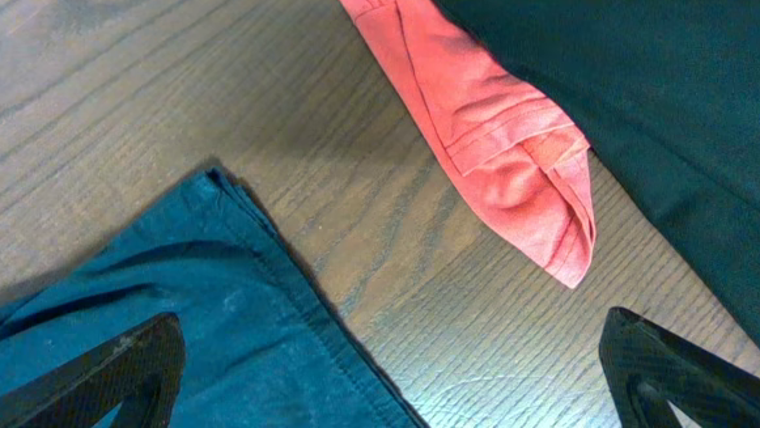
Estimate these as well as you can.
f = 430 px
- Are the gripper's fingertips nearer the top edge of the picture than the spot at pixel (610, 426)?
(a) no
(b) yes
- b
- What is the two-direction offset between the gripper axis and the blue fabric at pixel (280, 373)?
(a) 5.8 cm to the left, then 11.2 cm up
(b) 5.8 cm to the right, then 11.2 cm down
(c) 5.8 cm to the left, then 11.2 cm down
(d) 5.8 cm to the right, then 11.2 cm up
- c
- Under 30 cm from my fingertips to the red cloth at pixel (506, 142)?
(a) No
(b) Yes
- b
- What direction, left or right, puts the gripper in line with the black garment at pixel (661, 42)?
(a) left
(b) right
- b
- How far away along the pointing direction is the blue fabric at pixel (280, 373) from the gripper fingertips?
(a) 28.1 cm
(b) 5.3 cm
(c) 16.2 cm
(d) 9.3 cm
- d
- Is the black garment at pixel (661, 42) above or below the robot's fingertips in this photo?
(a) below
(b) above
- b
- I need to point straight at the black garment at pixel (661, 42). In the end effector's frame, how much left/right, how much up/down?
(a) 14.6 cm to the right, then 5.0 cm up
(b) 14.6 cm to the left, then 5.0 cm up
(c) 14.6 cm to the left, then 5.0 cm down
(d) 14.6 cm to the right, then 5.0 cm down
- a
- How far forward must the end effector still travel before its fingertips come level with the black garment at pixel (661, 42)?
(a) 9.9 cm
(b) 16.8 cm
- b
